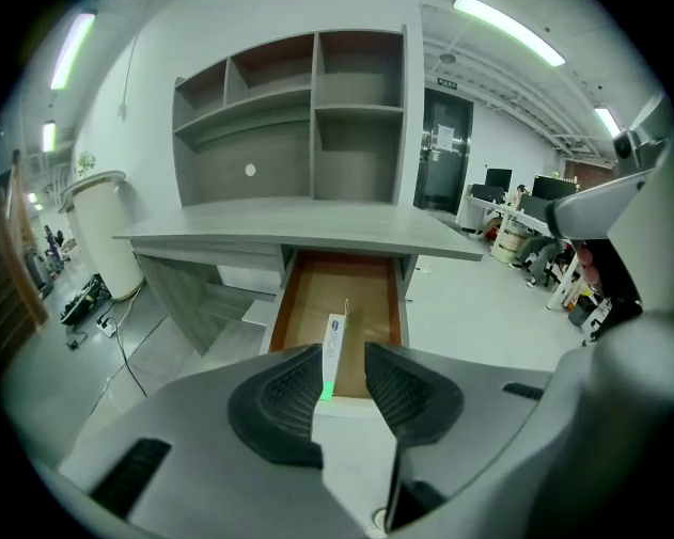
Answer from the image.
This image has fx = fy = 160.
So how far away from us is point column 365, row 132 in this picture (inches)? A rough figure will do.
Depth: 17 inches.
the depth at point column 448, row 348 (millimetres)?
Approximately 843 millimetres.
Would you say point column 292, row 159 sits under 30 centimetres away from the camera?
No
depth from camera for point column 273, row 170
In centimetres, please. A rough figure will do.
It's roughly 54 centimetres from the lens.
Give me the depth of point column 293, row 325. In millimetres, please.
Roughly 256 millimetres.
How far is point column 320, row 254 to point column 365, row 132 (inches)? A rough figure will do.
Best guess: 18 inches.
